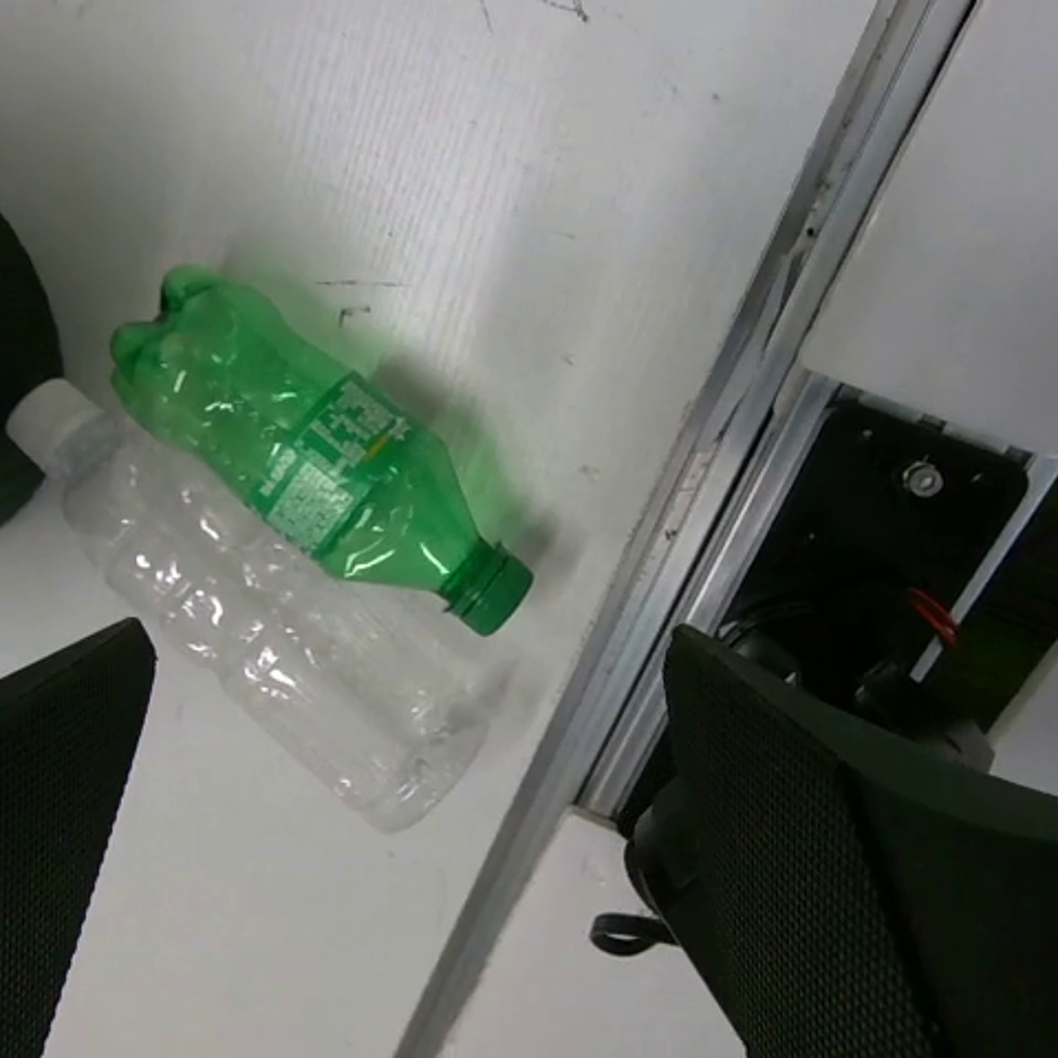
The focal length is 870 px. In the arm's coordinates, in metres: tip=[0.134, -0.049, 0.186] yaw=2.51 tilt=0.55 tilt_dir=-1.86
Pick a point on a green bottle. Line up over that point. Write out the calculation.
Green bottle: at (314, 468)
Where the gripper would land: (526, 410)
Error right in the picture ≈ -0.059 m
Error up in the picture ≈ -0.009 m
Picture right, in the arm's axes = (cos(yaw), sin(yaw)) = (cos(2.51), sin(2.51)) = (-0.807, 0.590)
Picture up, in the arm's axes = (-sin(yaw), cos(yaw)) = (-0.590, -0.807)
Move = error right × picture right + error up × picture up = -0.059 × (-0.807, 0.590) + (-0.009) × (-0.590, -0.807) = (0.053, -0.028) m
New position = tip + move = (0.134, -0.049) + (0.053, -0.028) = (0.187, -0.077) m
Distance to move = √(0.053² + (-0.028)²) = 0.060 m
Lined up already (within 0.02 m)? 0.060 ≥ 0.02, so no
